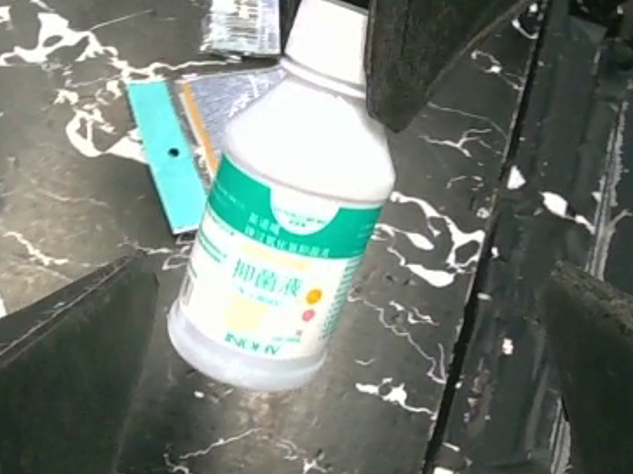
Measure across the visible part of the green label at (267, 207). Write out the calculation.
True size ≈ 4.1 cm
Endpoints: (212, 189), (368, 241)
Apparent size = √((368 − 212)² + (241 − 189)²) = 164 px
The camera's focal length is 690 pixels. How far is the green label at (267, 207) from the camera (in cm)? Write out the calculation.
Distance from the camera = focal length × true size / apparent size = 690 × 4.1 / 164 = 17.2 cm
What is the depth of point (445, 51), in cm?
16.1
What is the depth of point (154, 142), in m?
0.318
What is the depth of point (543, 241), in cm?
38.6
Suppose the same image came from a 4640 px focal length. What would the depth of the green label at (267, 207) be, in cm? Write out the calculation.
Distance from the camera = focal length × true size / apparent size = 4640 × 4.1 / 164 = 116.0 cm
